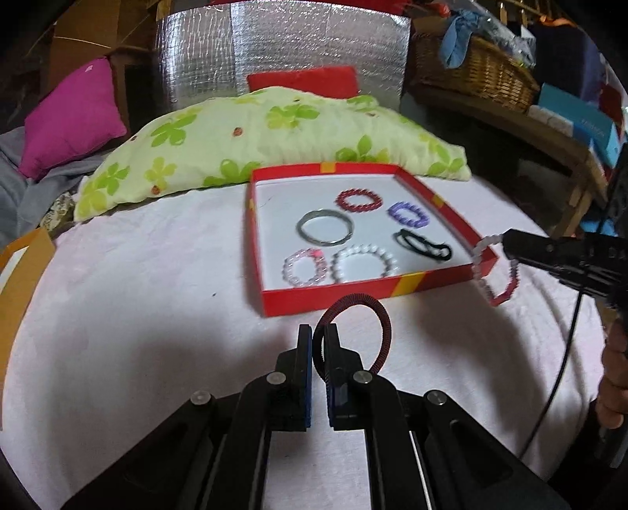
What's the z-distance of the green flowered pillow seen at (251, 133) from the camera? 351 millimetres
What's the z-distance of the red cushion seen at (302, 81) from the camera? 686 millimetres
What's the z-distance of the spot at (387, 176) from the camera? 413 millimetres
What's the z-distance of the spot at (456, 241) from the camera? 282 millimetres
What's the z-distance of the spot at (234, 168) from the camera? 357 millimetres
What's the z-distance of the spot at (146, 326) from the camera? 176 millimetres
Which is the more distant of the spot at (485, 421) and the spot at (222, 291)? the spot at (222, 291)
